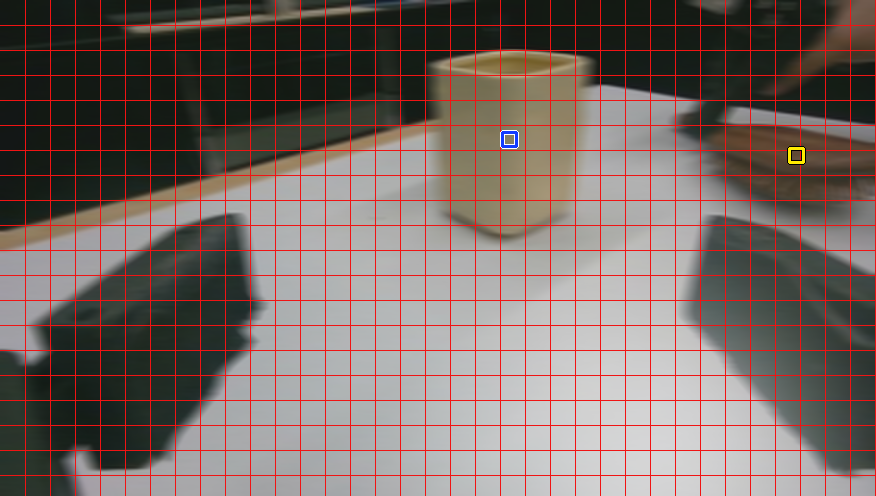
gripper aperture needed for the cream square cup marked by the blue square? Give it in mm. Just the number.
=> 99
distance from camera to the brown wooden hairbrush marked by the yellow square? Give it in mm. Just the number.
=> 320
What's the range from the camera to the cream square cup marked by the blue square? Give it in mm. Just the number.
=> 273
